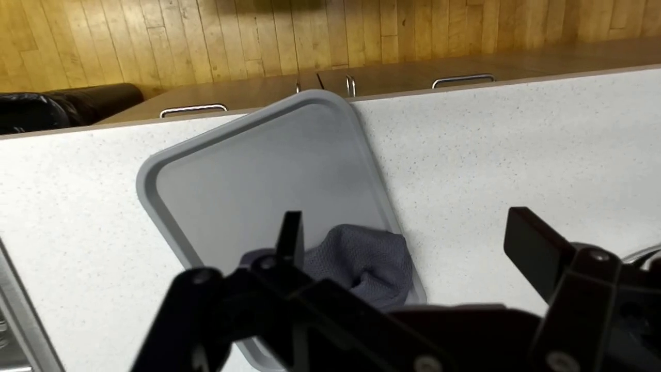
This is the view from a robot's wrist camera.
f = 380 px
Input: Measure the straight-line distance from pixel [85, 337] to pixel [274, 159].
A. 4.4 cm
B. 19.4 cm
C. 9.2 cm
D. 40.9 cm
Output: D
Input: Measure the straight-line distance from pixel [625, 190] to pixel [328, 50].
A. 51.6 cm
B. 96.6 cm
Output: B
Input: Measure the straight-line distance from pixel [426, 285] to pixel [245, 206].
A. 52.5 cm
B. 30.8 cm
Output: B
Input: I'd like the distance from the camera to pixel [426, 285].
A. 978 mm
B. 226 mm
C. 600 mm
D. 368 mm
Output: C
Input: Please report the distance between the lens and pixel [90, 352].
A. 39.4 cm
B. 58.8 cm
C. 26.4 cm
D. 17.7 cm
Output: B
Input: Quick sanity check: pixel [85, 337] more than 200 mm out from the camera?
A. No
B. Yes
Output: B
